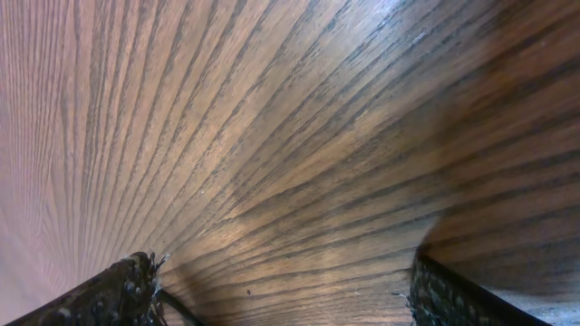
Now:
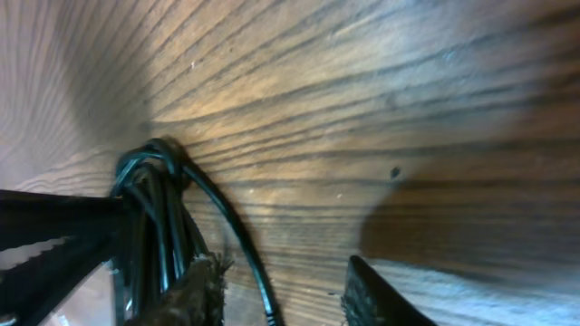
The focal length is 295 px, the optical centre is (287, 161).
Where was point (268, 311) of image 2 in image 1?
out of view
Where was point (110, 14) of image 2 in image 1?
[105, 223]
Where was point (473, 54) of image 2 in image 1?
[241, 244]
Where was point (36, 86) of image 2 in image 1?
[76, 259]
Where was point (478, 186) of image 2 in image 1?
[276, 295]
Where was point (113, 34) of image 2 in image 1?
[110, 233]
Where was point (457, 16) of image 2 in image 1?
[228, 231]
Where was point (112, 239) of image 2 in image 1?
out of view
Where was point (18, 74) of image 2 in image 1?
[63, 252]
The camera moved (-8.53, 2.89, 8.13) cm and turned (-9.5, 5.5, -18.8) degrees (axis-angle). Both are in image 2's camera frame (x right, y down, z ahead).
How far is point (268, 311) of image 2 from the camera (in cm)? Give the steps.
Match in image 1: out of view, so can't triangulate
Depth by eye ≈ 14.4 cm
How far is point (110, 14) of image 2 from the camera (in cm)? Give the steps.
Match in image 1: (105, 223)
Lens distortion: small
Without the rotation = (105, 223) rotated by (9.5, -5.5, 18.8) degrees = (62, 106)
Disparity in y = 106 - 14 = 92 px
Pixels from centre = 106 - 161 = -55 px
Depth = (focal length × move down - pixels from centre × move ahead) / disparity = (295 × 2.89 - (-55) × 8.13) / 92 = (852.55 - (-447.15)) / 92 = 1299.7 / 92 = 14.1 cm
